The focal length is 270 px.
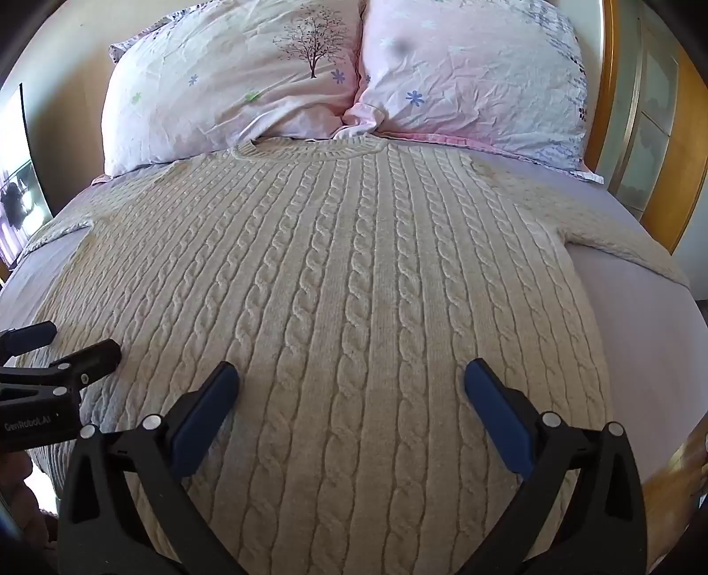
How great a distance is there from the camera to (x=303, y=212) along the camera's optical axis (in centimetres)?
20.6

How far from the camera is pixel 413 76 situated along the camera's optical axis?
295mm

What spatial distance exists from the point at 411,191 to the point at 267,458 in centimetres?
22.8

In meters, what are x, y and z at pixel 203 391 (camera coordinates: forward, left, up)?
(0.082, 0.054, -0.037)

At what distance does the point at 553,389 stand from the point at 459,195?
0.188m

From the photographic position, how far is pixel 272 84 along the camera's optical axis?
30.6 cm

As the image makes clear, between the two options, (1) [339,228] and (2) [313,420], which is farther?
(1) [339,228]

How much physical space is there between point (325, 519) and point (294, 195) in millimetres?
235

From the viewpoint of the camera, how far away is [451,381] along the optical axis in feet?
0.364

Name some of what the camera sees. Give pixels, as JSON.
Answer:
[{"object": "bed", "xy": [642, 318]}]

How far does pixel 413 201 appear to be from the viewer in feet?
0.716

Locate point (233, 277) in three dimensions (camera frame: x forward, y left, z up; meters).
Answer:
(0.157, 0.074, 0.007)

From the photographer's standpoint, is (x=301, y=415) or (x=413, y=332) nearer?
(x=301, y=415)

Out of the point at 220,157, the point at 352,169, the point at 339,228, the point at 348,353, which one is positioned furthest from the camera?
the point at 220,157

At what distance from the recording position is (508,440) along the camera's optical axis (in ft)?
0.222

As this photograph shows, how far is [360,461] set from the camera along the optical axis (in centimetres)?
8.9

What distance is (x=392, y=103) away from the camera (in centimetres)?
32.9
